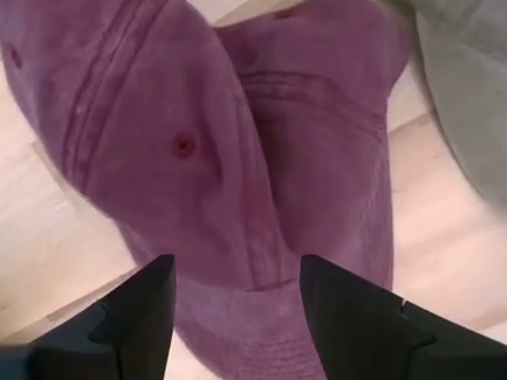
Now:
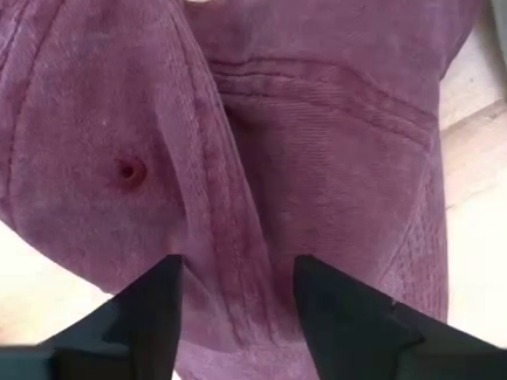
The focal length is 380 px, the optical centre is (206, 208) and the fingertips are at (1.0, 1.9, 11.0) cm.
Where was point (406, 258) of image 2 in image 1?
[365, 225]
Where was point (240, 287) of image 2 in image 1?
[261, 228]
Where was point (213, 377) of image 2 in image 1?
[218, 321]
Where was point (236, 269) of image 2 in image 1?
[257, 215]
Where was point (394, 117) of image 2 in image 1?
[358, 118]
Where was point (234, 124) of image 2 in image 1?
[253, 117]
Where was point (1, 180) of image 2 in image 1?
[89, 146]
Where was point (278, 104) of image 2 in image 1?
[282, 105]
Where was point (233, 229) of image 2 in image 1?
[256, 188]
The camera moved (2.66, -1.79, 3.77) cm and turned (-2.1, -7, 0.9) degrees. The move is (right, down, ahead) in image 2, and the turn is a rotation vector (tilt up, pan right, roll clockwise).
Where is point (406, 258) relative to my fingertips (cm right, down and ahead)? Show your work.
Same point in image 1: (365, 225)
Lens distortion: small
Without the rotation = (365, 225) rotated by (2.1, 7, -0.9) degrees = (423, 209)
Disparity in y = 209 - 258 = -49 px
Pixels from centre = 209 - 208 = 1 px
Depth = (focal length * move down - pixels from centre * move ahead) / disparity = (380 * (-1.79) - 1 * 3.77) / (-49) = (-680.2 - 3.77) / (-49) = -683.97 / (-49) = 14.0 cm
Right of the camera = (x - centre x) * depth / focal length = (406 - 206) * 14.0 / 380 = 7.4 cm
Down from the camera = (y - centre y) * depth / focal length = (258 - 208) * 14.0 / 380 = 1.8 cm
Offset = (right, down, depth) - fingertips = (7.4, 1.8, 14.0) - (1.0, 1.9, 11.0) = (6.4, -0.1, 3.0) cm
Is that point where the fingertips would close? no
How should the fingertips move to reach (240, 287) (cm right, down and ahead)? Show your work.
Same point in image 1: (261, 228)
Lens distortion: small
Without the rotation = (261, 228) rotated by (2.1, 7, -0.9) degrees = (310, 213)
Disparity in y = 213 - 287 = -74 px
Pixels from centre = 213 - 208 = 5 px
Depth = (focal length * move down - pixels from centre * move ahead) / disparity = (380 * (-1.79) - 5 * 3.77) / (-74) = (-680.2 - 18.85) / (-74) = -699.05 / (-74) = 9.4 cm
Right of the camera = (x - centre x) * depth / focal length = (240 - 206) * 9.4 / 380 = 0.8 cm
Down from the camera = (y - centre y) * depth / focal length = (287 - 208) * 9.4 / 380 = 2.0 cm
Offset = (right, down, depth) - fingertips = (0.8, 2.0, 9.4) - (1.0, 1.9, 11.0) = (-0.2, 0.1, -1.6) cm
Is that point where the fingertips would close? yes
